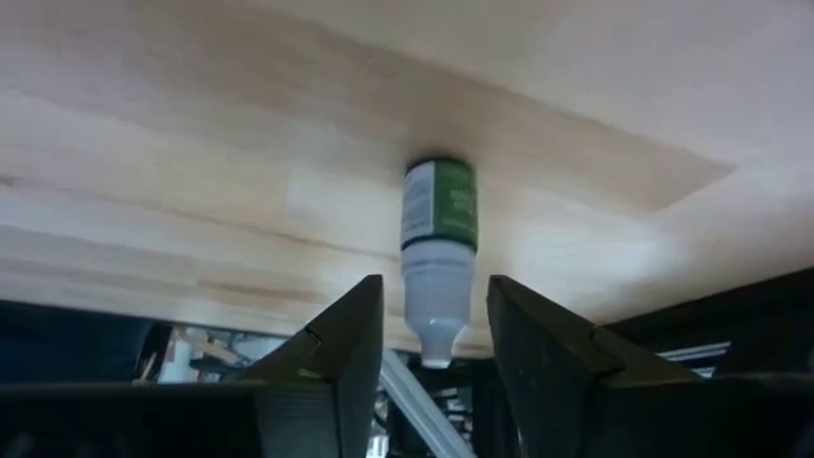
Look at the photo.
The small food coloring bottle @ (438,218) lies roughly 0.025 metres from the fingertips.
